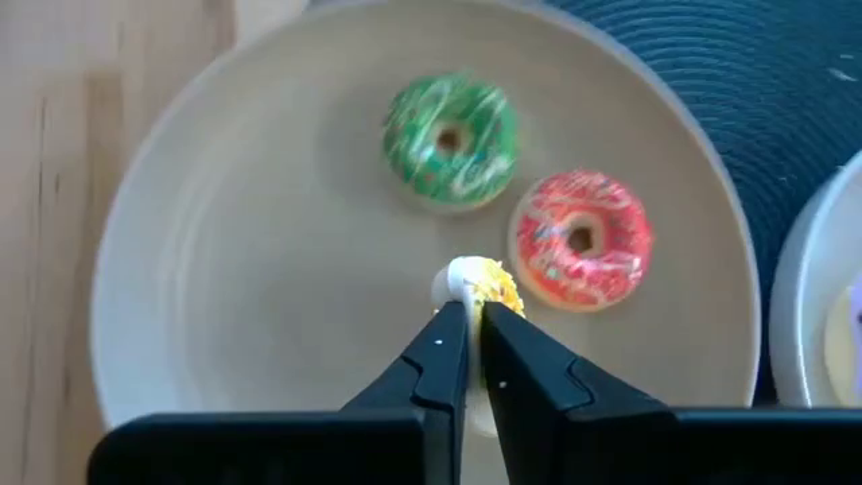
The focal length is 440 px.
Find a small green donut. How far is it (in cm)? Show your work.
Position in the image: (450, 140)
Edge pixels: (442, 76), (459, 211)
Size in pixels = √((459 − 442)² + (211 − 76)²) = 136 px
Actual size ≈ 4.7 cm
Depth = focal length × actual size ÷ size in pixels = 440 × 4.7 ÷ 136 = 15.2 cm
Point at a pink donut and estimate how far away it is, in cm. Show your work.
Position in the image: (579, 227)
Edge pixels: (509, 240), (652, 240)
Size in pixels = 652 − 509 = 143 px
Actual size ≈ 4.7 cm
Depth = focal length × actual size ÷ size in pixels = 440 × 4.7 ÷ 143 = 14.5 cm
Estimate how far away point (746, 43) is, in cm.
18.9
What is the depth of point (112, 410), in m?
0.122
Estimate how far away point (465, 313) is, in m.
0.098
